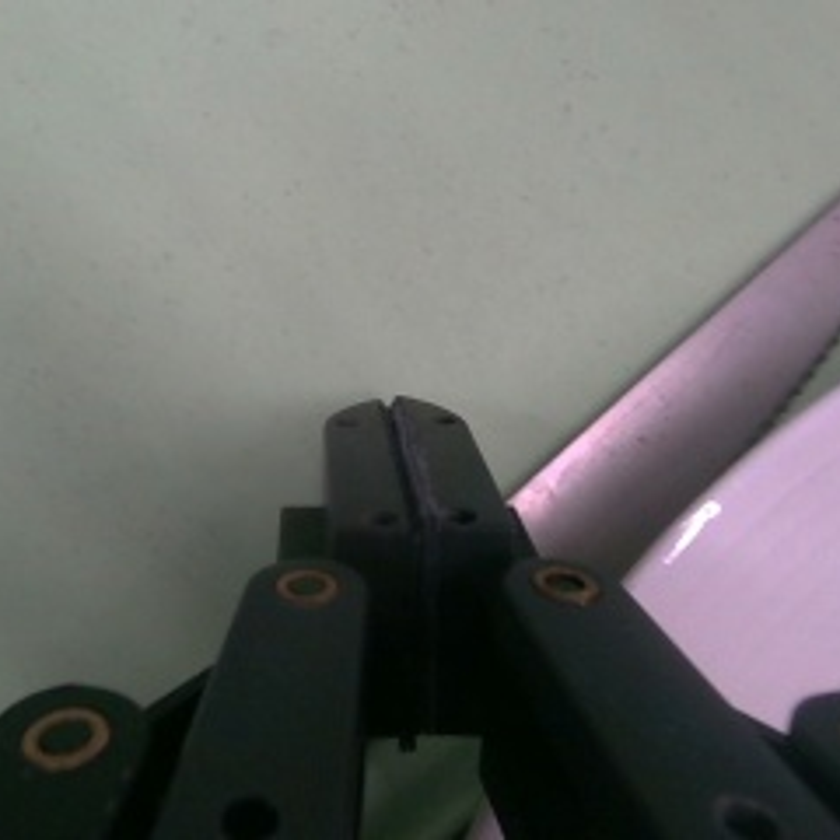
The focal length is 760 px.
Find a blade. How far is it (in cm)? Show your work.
Pixel: (600, 502)
Endpoints: (728, 303), (799, 380)
Apparent span = √((799 − 728)² + (380 − 303)²) = 105 px
Actual span ≈ 1.5 cm
Depth = focal length × actual span ÷ apparent span = 760 × 1.5 ÷ 105 = 10.9 cm
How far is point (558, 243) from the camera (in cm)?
11.2
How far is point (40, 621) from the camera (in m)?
0.113
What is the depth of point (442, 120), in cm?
11.3
